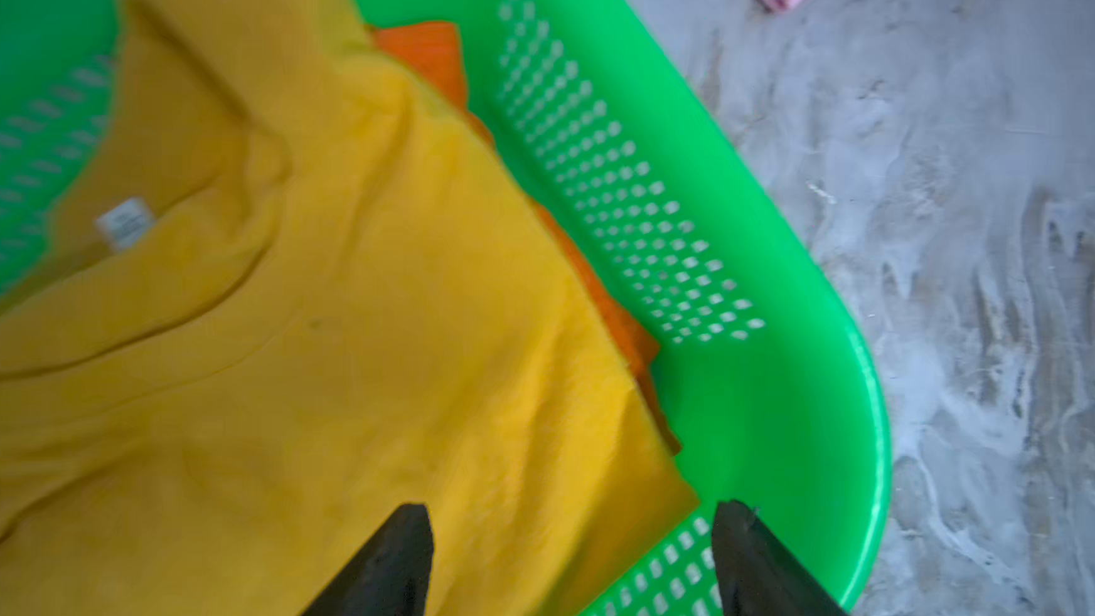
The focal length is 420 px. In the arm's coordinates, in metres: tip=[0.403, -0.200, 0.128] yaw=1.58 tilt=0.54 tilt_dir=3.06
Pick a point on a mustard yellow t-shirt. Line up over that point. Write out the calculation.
Mustard yellow t-shirt: at (339, 350)
Spot straight below the gripper: (570, 442)
Offset right in the image ~ -0.079 m
Offset up in the image ~ 0.032 m
Image right, in the arm's axes = (cos(yaw), sin(yaw)) = (cos(1.58), sin(1.58)) = (-0.009, 1.000)
Image up, in the arm's axes = (-sin(yaw), cos(yaw)) = (-1.000, -0.009)
Move = offset right * image right + offset up * image up = -0.079 * (-0.009, 1.000) + 0.032 * (-1.000, -0.009) = (-0.031, -0.079) m
New position = tip + move = (0.403, -0.200) + (-0.031, -0.079) = (0.372, -0.279) m
Distance to move = sqrt((-0.031)**2 + (-0.079)**2) = 0.085 m
Already lined up (within 0.02 m)? 0.085 >= 0.02, so no
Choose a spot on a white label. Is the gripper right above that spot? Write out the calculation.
White label: at (125, 221)
Spot straight below the gripper: (570, 442)
Offset right in the image ~ -0.137 m
Offset up in the image ~ 0.070 m
Image right, in the arm's axes = (cos(yaw), sin(yaw)) = (cos(1.58), sin(1.58)) = (-0.009, 1.000)
Image up, in the arm's axes = (-sin(yaw), cos(yaw)) = (-1.000, -0.009)
Move = offset right * image right + offset up * image up = -0.137 * (-0.009, 1.000) + 0.070 * (-1.000, -0.009) = (-0.069, -0.138) m
New position = tip + move = (0.403, -0.200) + (-0.069, -0.138) = (0.334, -0.338) m
Distance to move = sqrt((-0.069)**2 + (-0.138)**2) = 0.154 m
Lined up (within 0.02 m)? 0.154 >= 0.02, so no
